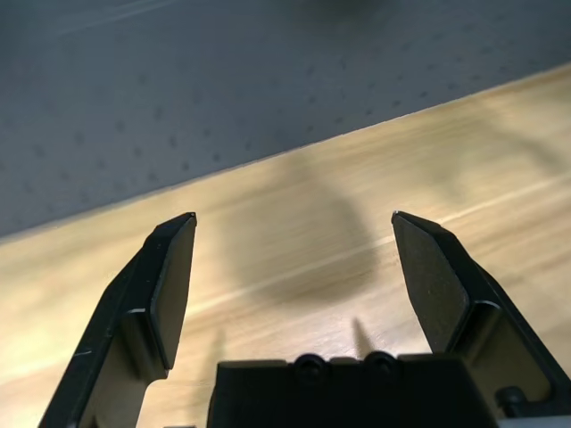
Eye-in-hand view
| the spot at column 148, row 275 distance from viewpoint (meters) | 0.09 |
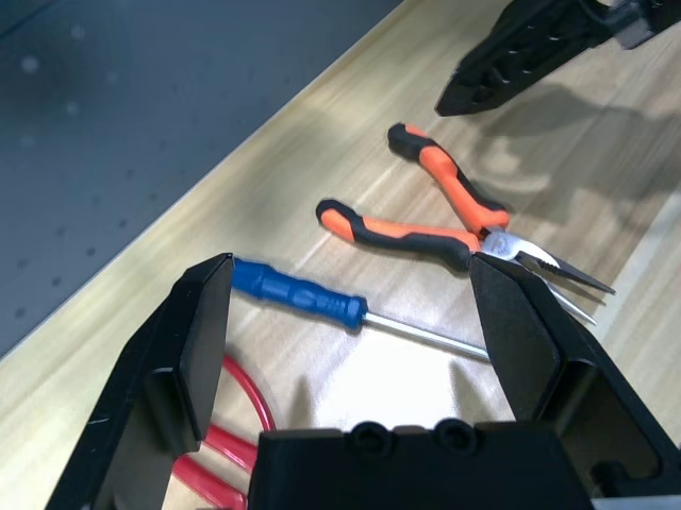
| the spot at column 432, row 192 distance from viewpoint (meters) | 0.26 |
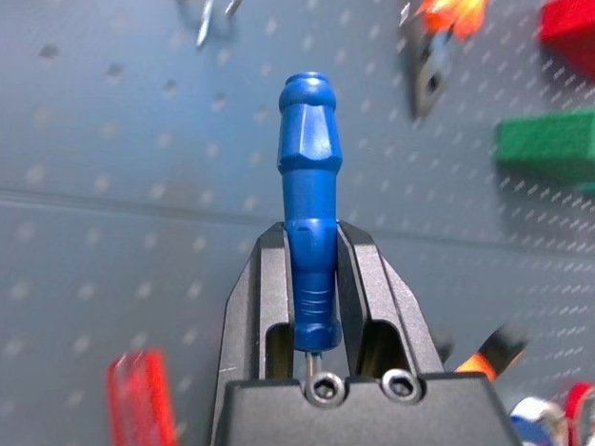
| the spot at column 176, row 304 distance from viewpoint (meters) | 0.18 |
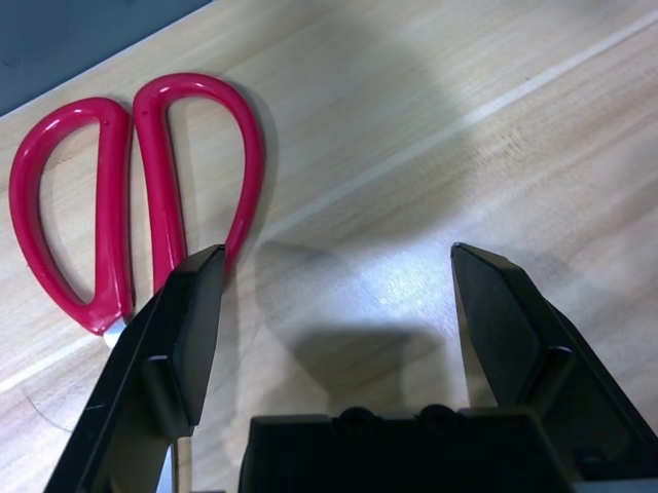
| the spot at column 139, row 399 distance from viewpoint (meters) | 0.07 |
